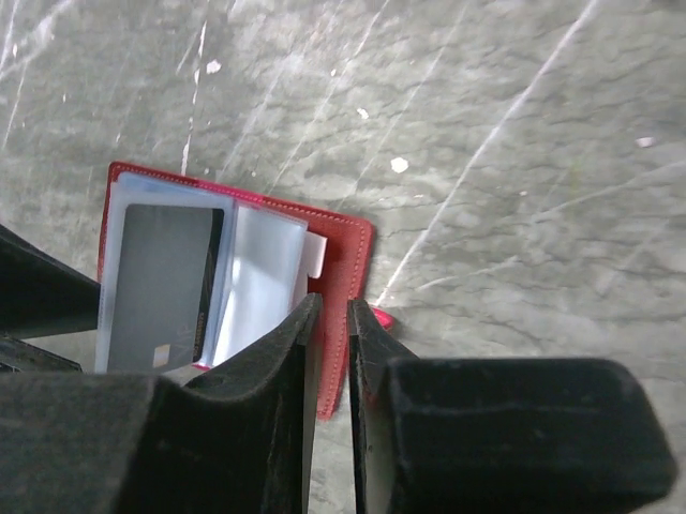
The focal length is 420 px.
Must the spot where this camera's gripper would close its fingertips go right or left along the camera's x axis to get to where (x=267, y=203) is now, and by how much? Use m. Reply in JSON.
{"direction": "left", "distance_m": 0.039}

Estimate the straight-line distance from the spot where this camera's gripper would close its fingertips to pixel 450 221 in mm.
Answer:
70

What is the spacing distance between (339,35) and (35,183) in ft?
0.70

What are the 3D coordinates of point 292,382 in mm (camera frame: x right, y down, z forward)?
(-12, 26, 84)

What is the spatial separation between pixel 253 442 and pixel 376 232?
0.505 feet

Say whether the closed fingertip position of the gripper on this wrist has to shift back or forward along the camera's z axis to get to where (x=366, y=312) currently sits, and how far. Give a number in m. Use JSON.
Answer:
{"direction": "back", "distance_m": 0.023}

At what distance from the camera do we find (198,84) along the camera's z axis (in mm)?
222

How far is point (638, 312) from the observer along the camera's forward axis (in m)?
0.17

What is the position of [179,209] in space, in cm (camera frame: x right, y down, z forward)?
(-7.7, -2.0, 18.9)

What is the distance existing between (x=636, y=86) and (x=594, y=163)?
32mm

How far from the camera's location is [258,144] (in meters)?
0.21

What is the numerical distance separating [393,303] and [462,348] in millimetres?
38

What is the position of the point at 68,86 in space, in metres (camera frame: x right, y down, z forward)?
(-0.169, -0.100, 0.249)

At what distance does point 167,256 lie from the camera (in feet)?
0.62

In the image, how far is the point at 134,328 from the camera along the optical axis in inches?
7.33

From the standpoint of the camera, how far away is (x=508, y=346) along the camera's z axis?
0.19 m

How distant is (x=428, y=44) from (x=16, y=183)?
26.9 cm

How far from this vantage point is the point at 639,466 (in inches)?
1.14

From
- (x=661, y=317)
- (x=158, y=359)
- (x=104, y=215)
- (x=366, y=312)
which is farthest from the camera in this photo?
(x=104, y=215)

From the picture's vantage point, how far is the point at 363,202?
0.660 feet

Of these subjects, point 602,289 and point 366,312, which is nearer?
point 366,312

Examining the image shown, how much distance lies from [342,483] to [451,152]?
17.7 cm

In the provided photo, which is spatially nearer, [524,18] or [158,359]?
[524,18]

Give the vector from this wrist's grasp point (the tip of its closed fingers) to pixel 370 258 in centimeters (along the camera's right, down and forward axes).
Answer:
(1.2, -1.5, 5.4)

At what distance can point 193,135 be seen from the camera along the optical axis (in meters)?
0.23

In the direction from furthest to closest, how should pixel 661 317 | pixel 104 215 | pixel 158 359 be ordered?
pixel 104 215 → pixel 158 359 → pixel 661 317
